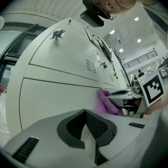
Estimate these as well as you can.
> Which of the cloth at pixel (x=106, y=104) and the spot at pixel (x=116, y=103) is at the greater distance from the camera?
The cloth at pixel (x=106, y=104) is further away.
> From where this photo was taken, how far away is the spot at pixel (x=56, y=47), in metres?
The camera is 0.128 metres from the spot at pixel (x=56, y=47).
> Work out which of the spot at pixel (x=77, y=76) and the spot at pixel (x=86, y=44) is closer to the camera.
Closer: the spot at pixel (x=77, y=76)
> what is distance of the spot at pixel (x=69, y=104) to the camera
(Unit: metres)
The depth is 0.107 metres.
> Estimate the distance that separates the spot at pixel (x=56, y=47) and the cloth at pixel (x=106, y=104). (Unit: metres)
About 0.249 metres, straight-line.
> Give the depth of the spot at pixel (x=49, y=106) relative to the camera. (Unit: metres)
Around 0.079 metres.
> Need depth of the spot at pixel (x=47, y=48) from the camera. (Unit: metres)
Looks like 0.106 metres.
